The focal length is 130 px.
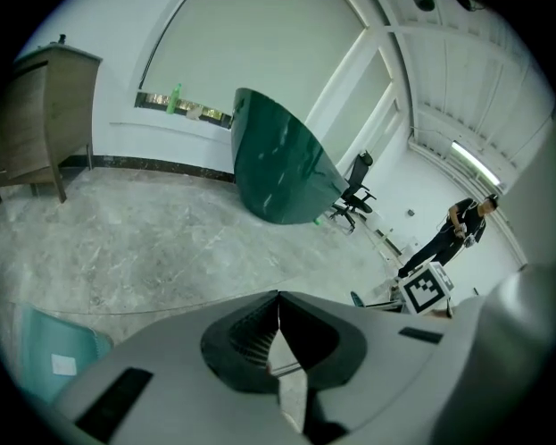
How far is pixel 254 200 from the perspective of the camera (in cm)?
89.2

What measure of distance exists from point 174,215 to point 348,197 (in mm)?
2085

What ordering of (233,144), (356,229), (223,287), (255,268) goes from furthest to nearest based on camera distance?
(356,229)
(233,144)
(255,268)
(223,287)

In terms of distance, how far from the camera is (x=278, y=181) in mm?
747

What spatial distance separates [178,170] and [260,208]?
772 mm

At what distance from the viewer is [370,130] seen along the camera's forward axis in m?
1.644

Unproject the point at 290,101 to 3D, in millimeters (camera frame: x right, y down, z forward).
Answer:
(129, -1217, 1098)

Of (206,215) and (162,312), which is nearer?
(162,312)

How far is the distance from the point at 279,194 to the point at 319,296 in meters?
0.638

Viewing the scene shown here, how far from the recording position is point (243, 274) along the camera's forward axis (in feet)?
1.917

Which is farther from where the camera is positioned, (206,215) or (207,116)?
(207,116)

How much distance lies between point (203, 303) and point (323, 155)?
85.7 centimetres

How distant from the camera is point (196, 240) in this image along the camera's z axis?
1.950ft

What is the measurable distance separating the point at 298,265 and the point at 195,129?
1219mm

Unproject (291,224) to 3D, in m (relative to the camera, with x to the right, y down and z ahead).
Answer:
(0.116, 0.019, 1.169)

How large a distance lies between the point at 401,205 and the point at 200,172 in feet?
13.919

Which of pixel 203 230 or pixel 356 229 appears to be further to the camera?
pixel 356 229

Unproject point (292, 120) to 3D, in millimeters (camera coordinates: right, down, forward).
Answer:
(61, -431, 492)

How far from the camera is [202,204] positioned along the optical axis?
2.684 feet

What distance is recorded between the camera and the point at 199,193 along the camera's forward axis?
35.08 inches

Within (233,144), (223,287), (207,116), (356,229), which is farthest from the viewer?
(356,229)

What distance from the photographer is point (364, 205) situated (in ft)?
5.910

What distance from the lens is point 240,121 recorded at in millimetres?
603
